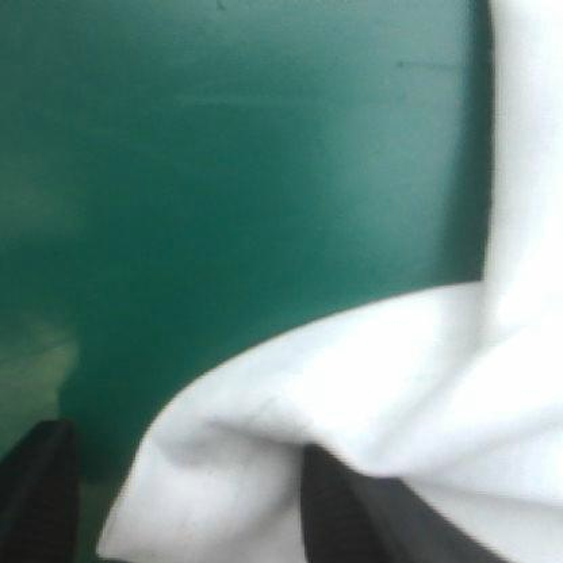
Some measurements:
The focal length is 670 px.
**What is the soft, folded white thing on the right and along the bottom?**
It is a piece of white cloth.

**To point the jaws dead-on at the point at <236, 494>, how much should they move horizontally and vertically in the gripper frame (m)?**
0.007 metres to the right / 0.007 metres down

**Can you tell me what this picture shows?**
A close-up, slightly blurry view of crumpled white fabric on a smooth green surface, with dark gripper fingers at the bottom edge.

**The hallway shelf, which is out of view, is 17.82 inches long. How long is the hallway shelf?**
17.82 inches

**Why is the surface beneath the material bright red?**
It isn't red; the surface is green.

